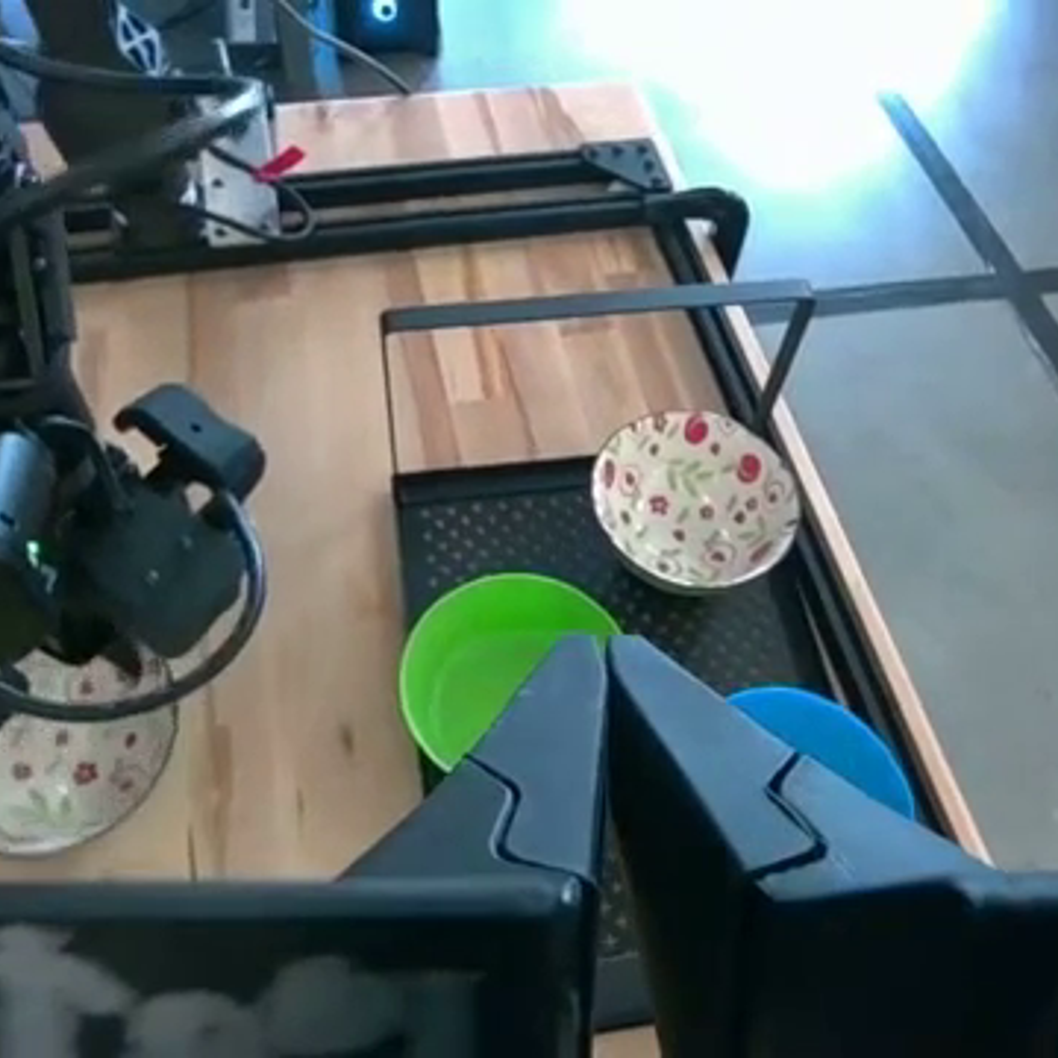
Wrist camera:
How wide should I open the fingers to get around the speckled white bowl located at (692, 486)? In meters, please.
0.115m
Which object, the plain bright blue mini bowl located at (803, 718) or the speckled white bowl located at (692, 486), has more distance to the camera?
the speckled white bowl
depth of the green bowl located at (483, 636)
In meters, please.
0.533m
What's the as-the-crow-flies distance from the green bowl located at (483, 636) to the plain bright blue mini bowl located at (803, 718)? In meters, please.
0.175m
